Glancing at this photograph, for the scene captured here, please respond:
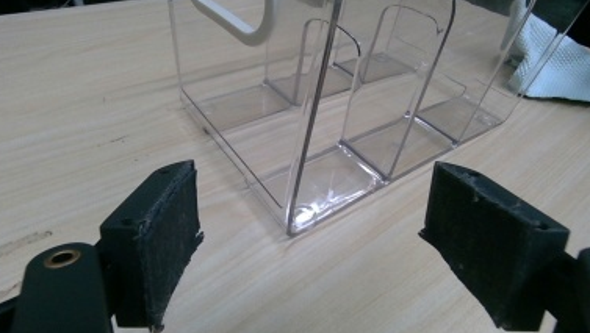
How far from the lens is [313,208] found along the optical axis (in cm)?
21.1

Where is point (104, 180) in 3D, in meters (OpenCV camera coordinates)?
(-0.118, 0.009, 0.206)

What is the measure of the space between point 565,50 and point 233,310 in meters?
0.41

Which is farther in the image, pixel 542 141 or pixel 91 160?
pixel 542 141

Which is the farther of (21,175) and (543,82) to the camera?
(543,82)

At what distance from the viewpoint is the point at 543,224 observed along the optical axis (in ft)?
0.22

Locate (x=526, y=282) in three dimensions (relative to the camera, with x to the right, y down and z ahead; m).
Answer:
(0.047, 0.023, 0.070)

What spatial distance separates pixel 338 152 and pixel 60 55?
27.2 cm

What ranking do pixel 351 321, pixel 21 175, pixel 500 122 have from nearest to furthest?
pixel 351 321 → pixel 21 175 → pixel 500 122

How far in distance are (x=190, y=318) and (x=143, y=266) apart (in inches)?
4.13

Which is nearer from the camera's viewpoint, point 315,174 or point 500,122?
point 315,174

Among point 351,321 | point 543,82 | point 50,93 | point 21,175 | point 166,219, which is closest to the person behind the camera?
point 166,219

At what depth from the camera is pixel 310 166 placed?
0.24 metres

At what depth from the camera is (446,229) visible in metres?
0.09

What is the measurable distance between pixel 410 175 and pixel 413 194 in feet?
0.06

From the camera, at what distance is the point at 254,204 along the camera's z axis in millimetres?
207

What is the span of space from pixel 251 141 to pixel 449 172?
0.573 ft

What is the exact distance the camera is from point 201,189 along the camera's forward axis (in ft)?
0.69

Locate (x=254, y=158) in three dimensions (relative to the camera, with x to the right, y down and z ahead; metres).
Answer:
(-0.028, -0.005, 0.236)

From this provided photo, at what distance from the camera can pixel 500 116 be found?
1.025 ft

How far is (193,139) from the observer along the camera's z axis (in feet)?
0.79

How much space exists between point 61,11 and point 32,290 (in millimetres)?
433

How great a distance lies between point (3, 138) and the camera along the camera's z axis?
0.22 metres
